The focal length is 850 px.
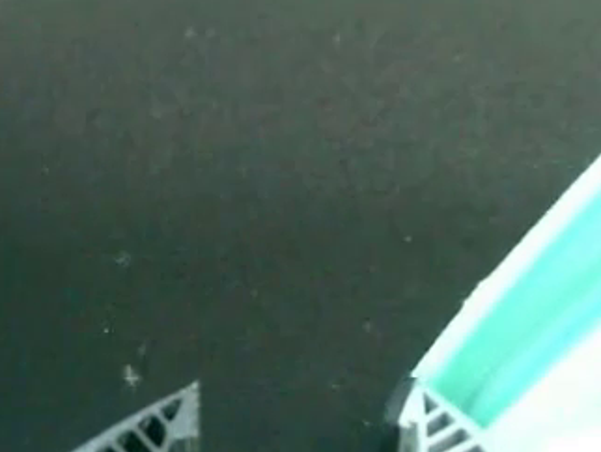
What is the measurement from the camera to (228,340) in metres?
0.262

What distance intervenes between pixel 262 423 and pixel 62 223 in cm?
9.5

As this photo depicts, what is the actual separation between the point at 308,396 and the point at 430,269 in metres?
0.058

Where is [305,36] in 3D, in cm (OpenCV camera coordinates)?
(0.2, -7.0, 31.9)

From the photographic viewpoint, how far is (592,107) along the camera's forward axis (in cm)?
30.8

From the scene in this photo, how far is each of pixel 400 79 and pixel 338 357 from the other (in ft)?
0.357

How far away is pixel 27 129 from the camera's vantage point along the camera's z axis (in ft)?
0.971

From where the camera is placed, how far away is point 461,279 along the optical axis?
0.902 feet

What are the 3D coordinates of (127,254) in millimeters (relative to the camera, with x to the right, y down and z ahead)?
(-56, 9, 275)

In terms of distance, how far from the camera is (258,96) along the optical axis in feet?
1.004

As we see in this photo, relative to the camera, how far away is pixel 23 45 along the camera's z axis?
313 mm

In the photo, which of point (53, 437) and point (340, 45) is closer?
point (53, 437)

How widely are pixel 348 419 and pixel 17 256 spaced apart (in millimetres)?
119

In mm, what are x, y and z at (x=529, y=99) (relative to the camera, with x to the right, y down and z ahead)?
(81, -44, 309)

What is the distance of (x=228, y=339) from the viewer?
0.859ft

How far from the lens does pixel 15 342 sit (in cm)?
25.9

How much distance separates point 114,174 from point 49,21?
0.073 metres

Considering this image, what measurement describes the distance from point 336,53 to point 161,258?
0.103 meters

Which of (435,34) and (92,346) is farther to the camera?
(435,34)

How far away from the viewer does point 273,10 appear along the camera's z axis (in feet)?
1.066
